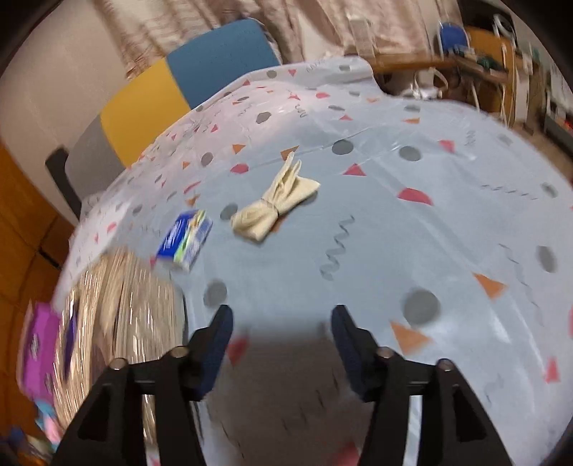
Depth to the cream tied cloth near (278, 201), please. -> Roughly 22.8cm
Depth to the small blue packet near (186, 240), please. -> Roughly 24.4cm
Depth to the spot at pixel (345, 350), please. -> Roughly 9.0cm
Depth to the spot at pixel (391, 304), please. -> Roughly 15.0cm
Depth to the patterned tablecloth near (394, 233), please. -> Roughly 18.2cm
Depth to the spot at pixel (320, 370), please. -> Roughly 14.1cm
